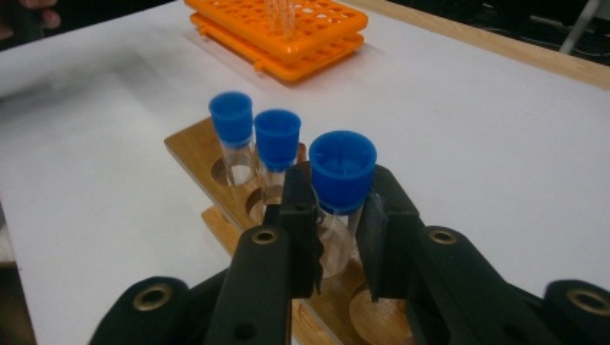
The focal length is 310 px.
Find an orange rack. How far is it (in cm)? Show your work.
Location: (232, 20)
Edge pixels: (217, 40), (363, 40)
Size in pixels = 363 − 217 = 146 px
Real size ≈ 18.7 cm
Depth = focal length × real size / size in pixels = 310 × 18.7 / 146 = 39.7 cm
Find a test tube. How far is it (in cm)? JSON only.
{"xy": [341, 150], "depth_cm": 7.8}
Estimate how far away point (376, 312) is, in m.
0.09
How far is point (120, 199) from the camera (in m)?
0.25
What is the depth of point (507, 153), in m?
0.27
